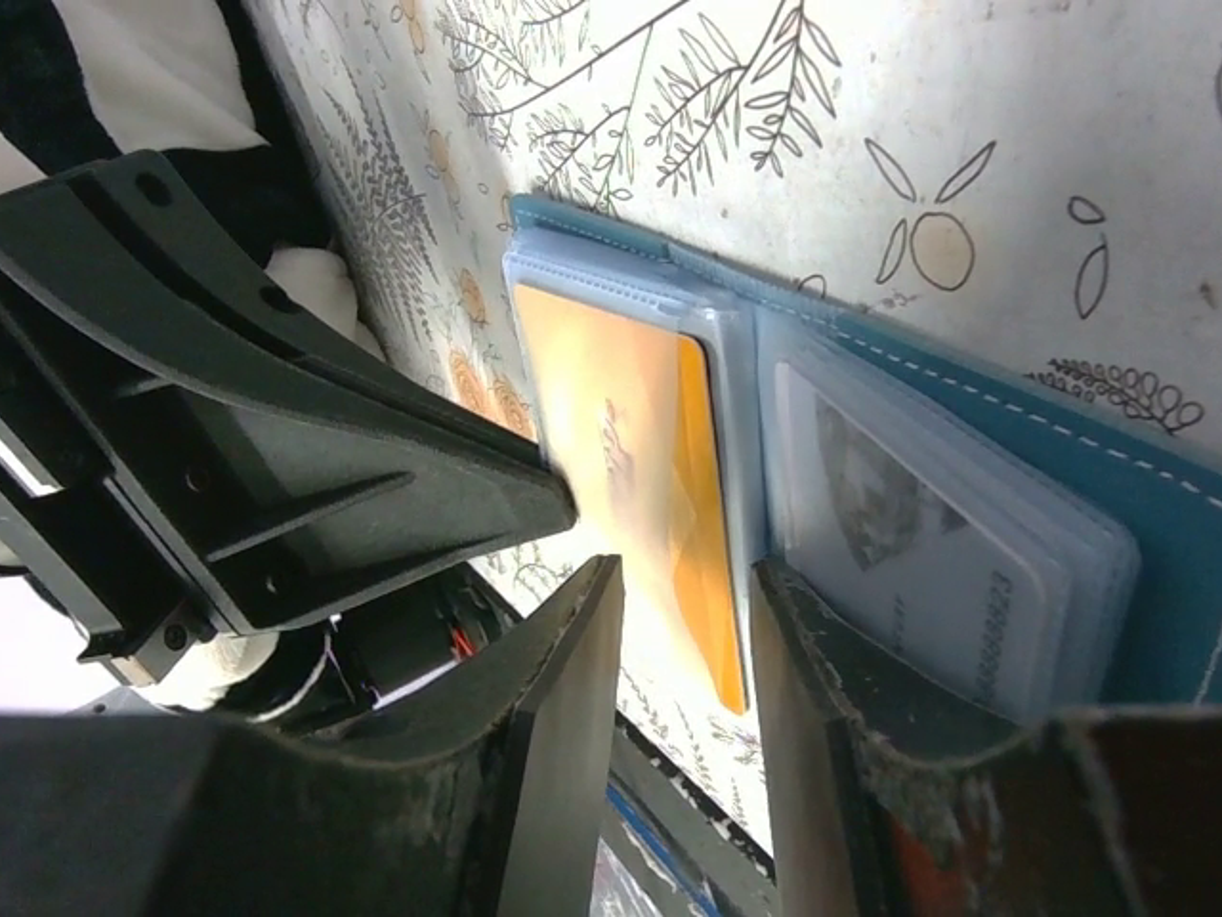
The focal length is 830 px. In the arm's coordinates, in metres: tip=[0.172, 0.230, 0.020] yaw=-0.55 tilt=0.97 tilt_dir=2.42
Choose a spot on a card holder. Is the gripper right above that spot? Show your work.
Card holder: at (1219, 524)
Spot straight below the gripper: (703, 559)
Error right in the picture: about 0.067 m
Error up in the picture: about 0.057 m
Picture right, in the arm's axes = (cos(yaw), sin(yaw)) = (cos(-0.55), sin(-0.55)) = (0.853, -0.523)
Picture up, in the arm's axes = (-sin(yaw), cos(yaw)) = (0.523, 0.853)
Move = error right * picture right + error up * picture up = 0.067 * (0.853, -0.523) + 0.057 * (0.523, 0.853) = (0.087, 0.014) m
Target = tip + move = (0.172, 0.230) + (0.087, 0.014) = (0.259, 0.244) m
Distance to move = sqrt(0.087^2 + 0.014^2) = 0.088 m
Lined up (within 0.02 m)? 0.088 >= 0.02, so no
